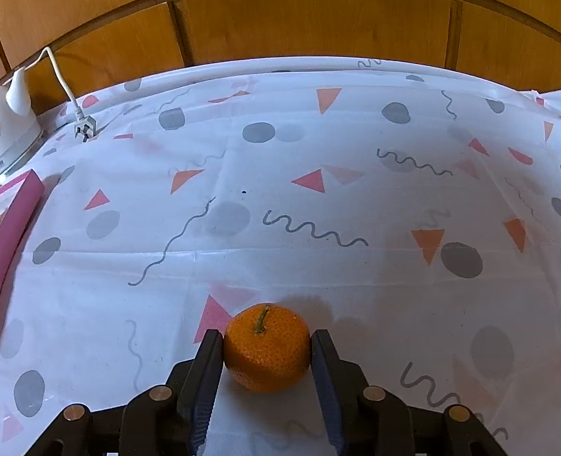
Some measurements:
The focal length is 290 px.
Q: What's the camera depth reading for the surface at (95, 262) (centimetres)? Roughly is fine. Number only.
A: 18
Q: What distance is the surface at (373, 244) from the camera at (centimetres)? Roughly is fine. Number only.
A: 17
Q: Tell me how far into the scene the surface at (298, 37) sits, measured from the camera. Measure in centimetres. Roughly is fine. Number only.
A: 35
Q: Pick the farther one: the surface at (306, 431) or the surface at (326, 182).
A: surface at (326, 182)
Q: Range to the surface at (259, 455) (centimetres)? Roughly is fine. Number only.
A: 10
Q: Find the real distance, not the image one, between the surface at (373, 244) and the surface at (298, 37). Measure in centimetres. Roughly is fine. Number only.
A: 33
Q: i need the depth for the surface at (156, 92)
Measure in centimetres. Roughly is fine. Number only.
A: 38
